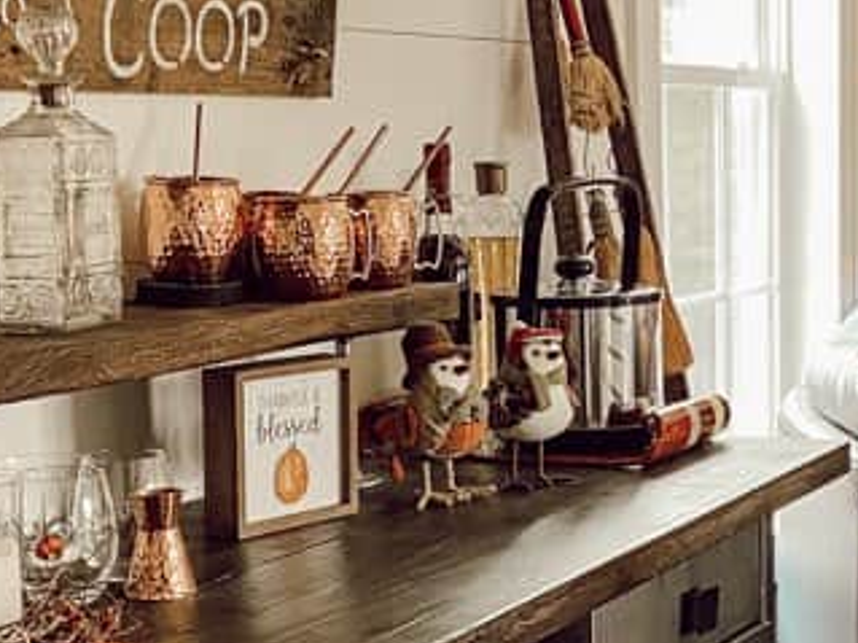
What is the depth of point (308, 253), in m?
1.97
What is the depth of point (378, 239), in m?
2.11
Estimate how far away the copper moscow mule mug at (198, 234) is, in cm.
192.8
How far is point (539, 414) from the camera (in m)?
2.30
